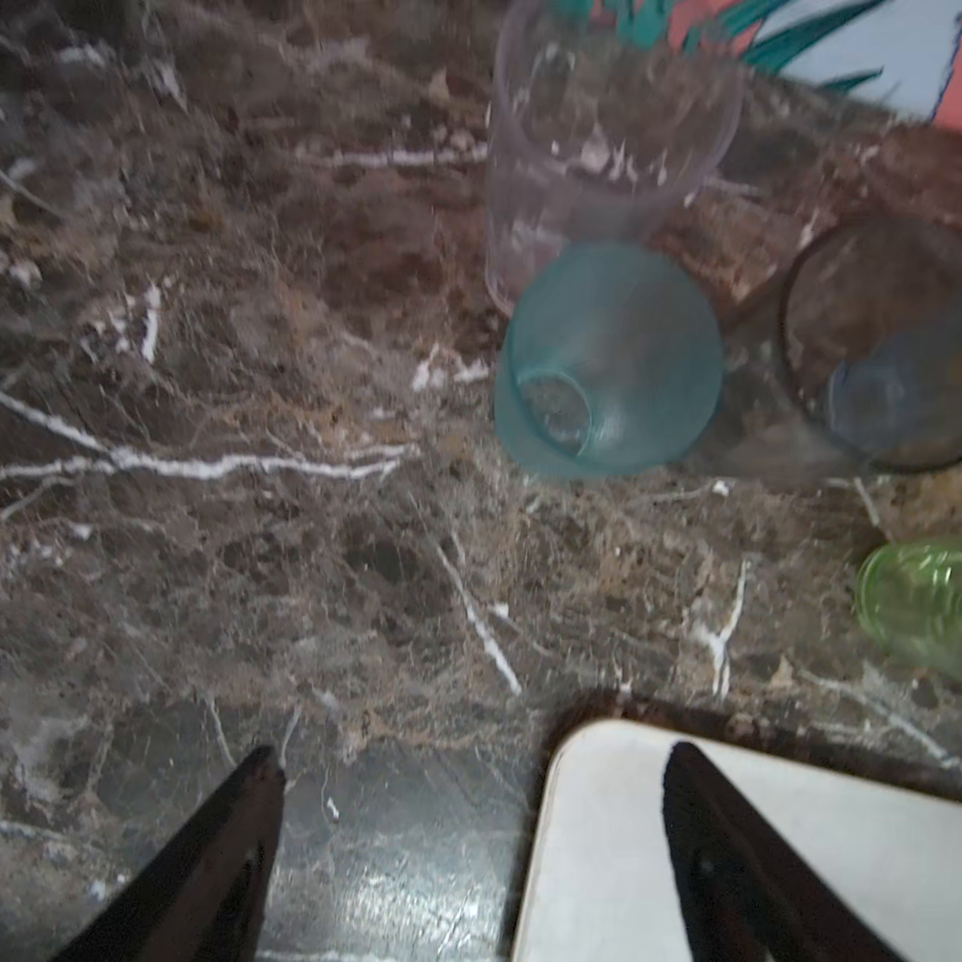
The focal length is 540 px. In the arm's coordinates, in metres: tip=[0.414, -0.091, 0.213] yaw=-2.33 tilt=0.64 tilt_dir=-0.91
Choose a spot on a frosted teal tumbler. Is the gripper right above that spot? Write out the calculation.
Frosted teal tumbler: pixel (615, 389)
Spot straight below the gripper: (430, 631)
Error right in the picture ~ 0.062 m
Error up in the picture ~ 0.092 m
Picture right, in the arm's axes = (cos(yaw), sin(yaw)) = (cos(-2.33), sin(-2.33)) = (-0.688, -0.725)
Picture up, in the arm's axes = (-sin(yaw), cos(yaw)) = (0.725, -0.688)
Move = error right * picture right + error up * picture up = 0.062 * (-0.688, -0.725) + 0.092 * (0.725, -0.688) = (0.024, -0.108) m
New position = tip + move = (0.414, -0.091) + (0.024, -0.108) = (0.438, -0.199) m
Distance to move = sqrt(0.024**2 + (-0.108)**2) = 0.111 m
Lined up (within 0.02 m)? 0.111 >= 0.02, so no
